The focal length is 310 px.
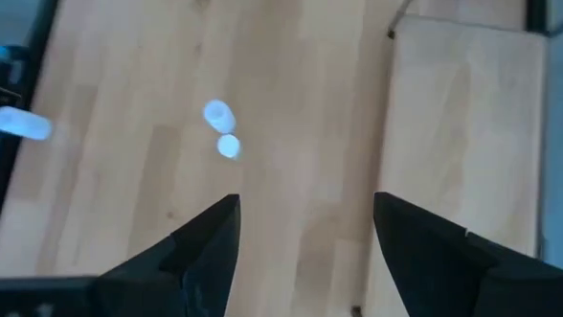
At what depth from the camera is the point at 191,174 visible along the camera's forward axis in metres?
0.440

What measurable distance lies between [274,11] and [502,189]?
398 mm

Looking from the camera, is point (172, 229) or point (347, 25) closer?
point (172, 229)

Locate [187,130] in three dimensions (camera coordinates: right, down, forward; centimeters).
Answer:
(-13.7, -4.0, 44.8)

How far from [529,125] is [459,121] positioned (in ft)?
0.292

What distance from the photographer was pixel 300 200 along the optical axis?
0.432 meters

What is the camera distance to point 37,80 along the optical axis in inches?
18.27

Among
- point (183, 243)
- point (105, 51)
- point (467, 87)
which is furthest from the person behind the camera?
point (105, 51)

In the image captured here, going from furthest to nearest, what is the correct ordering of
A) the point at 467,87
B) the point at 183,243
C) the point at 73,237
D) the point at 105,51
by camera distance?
the point at 105,51, the point at 73,237, the point at 467,87, the point at 183,243

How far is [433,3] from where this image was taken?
0.467 meters

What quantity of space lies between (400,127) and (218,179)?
0.255 metres

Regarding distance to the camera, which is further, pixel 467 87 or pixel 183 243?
pixel 467 87

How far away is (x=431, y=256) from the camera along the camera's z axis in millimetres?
74

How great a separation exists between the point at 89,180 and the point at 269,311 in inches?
12.31

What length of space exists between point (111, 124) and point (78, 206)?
12.5 cm

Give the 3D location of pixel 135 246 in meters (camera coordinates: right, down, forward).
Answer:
(-0.202, 0.122, 0.428)

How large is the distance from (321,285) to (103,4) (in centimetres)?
53.4

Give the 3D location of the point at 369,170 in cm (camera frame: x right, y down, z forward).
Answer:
(12.3, 1.7, 43.6)

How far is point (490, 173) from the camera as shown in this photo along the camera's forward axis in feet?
1.268

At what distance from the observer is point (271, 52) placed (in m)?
0.462

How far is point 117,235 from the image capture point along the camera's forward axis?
1.414 feet

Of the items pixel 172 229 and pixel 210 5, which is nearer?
pixel 172 229

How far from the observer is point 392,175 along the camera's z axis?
390 millimetres
